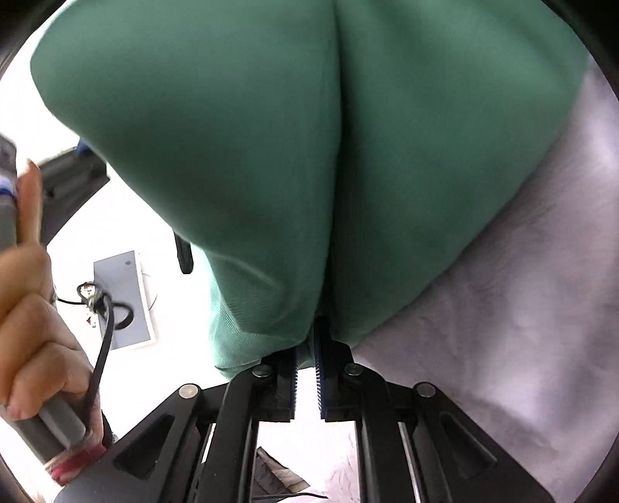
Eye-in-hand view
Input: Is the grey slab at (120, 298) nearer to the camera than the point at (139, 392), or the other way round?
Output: point at (139, 392)
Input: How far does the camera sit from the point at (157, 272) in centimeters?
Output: 154
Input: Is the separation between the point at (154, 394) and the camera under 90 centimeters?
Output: no
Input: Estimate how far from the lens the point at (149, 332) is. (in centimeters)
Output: 130
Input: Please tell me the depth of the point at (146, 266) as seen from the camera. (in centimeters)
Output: 153
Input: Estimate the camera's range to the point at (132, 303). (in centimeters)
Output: 133
